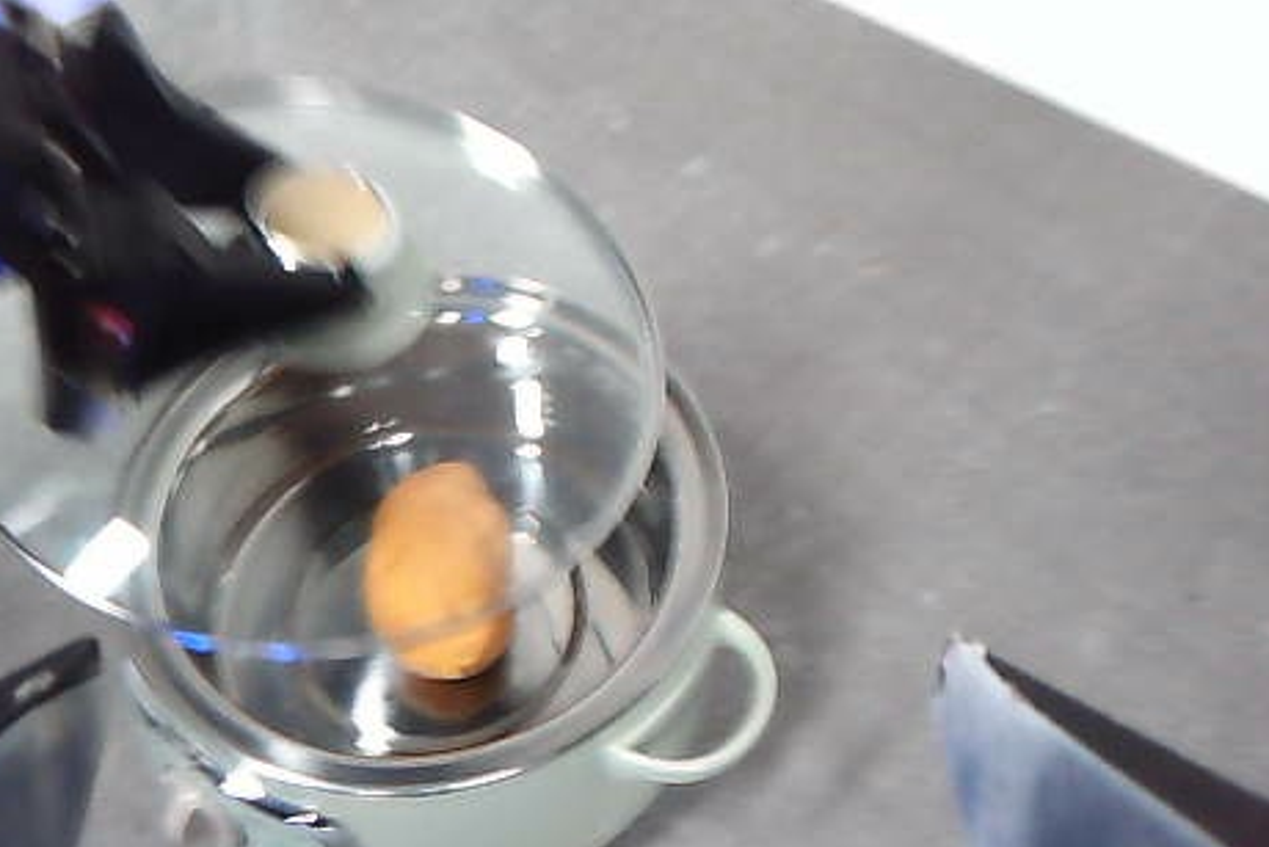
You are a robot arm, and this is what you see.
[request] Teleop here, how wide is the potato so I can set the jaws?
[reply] about 6.0 cm
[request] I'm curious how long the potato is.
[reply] about 9.1 cm
